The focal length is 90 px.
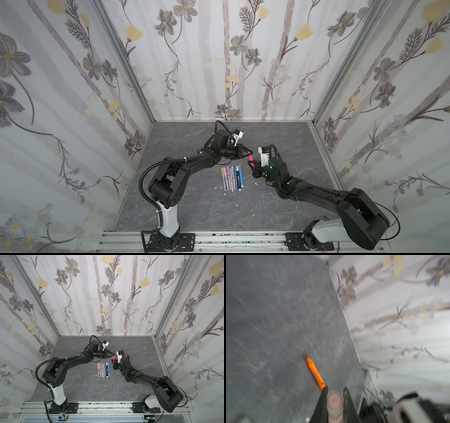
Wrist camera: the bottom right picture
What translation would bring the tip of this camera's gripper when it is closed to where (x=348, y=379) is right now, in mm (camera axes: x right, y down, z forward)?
(49, 130, 350)

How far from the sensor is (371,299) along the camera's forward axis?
1.790ft

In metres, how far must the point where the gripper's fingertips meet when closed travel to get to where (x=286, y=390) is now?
0.165

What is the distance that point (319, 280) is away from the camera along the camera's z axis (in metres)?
0.411

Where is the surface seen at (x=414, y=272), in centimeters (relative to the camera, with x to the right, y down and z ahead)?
(34.9, -28.6, 43.8)

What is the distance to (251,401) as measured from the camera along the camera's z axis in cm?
15.4

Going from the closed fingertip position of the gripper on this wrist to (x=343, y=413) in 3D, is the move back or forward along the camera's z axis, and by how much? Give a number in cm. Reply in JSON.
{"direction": "back", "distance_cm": 3.2}

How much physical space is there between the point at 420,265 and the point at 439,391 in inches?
25.74

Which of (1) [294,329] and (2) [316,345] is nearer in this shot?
(1) [294,329]

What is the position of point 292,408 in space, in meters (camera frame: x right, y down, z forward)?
(-0.102, 0.145, 0.205)

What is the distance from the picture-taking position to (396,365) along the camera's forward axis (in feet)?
2.032

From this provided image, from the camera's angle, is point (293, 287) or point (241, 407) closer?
point (241, 407)

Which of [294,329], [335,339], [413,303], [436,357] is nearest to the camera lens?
[294,329]

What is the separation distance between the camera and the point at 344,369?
17.22 inches

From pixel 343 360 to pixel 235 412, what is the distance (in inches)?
14.04

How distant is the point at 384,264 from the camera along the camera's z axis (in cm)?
47.0

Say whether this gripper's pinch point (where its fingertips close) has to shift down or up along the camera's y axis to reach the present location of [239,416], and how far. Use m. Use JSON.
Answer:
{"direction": "down", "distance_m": 0.062}

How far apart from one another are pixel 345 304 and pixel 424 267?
0.387 m

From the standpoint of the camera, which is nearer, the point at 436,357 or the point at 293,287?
the point at 293,287

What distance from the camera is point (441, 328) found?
1.545ft

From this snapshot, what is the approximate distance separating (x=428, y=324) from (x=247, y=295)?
0.701 m

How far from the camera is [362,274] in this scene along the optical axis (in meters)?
0.522

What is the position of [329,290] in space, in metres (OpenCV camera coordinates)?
(-0.042, -0.229, 0.473)

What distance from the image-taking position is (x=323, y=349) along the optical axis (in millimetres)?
340

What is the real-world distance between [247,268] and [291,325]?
135 mm

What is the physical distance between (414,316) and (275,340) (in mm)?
614

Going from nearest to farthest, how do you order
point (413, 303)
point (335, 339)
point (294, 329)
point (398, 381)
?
point (294, 329), point (335, 339), point (413, 303), point (398, 381)
